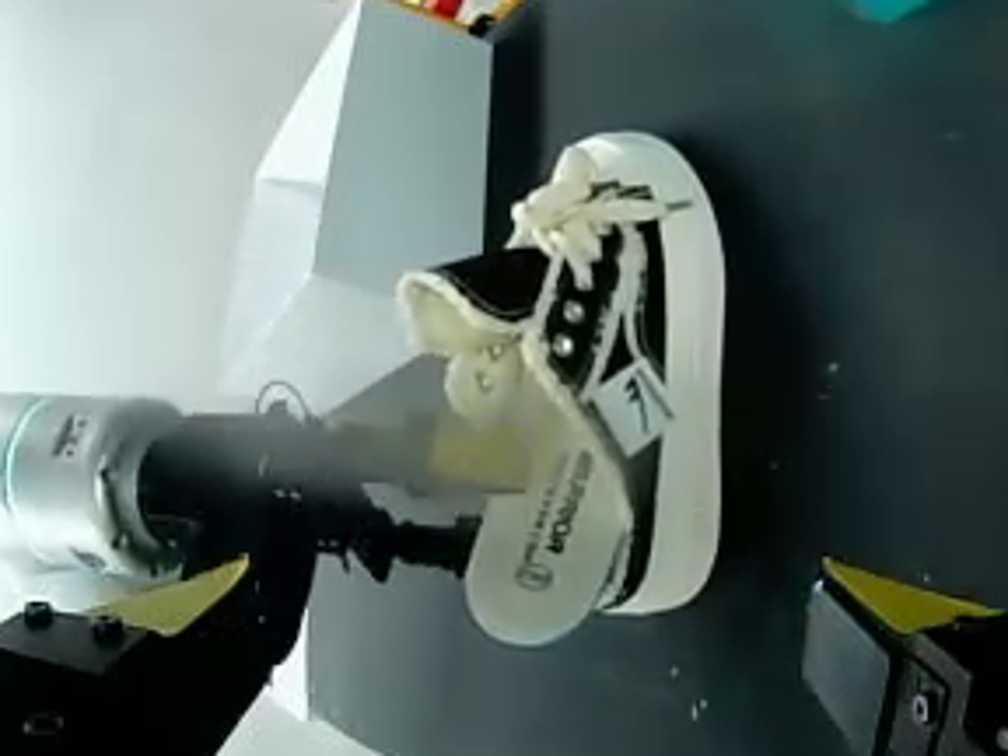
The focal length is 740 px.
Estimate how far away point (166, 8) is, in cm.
179.8
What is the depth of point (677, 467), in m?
0.303
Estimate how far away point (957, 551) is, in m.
0.230
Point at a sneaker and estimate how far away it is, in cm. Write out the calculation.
Position in the image: (582, 337)
Edge pixels: (542, 192), (638, 611)
Size in pixels = √((638 − 542)² + (611 − 192)²) = 430 px
Actual size ≈ 19.2 cm
Distance = focal length × actual size ÷ size in pixels = 740 × 19.2 ÷ 430 = 33.0 cm
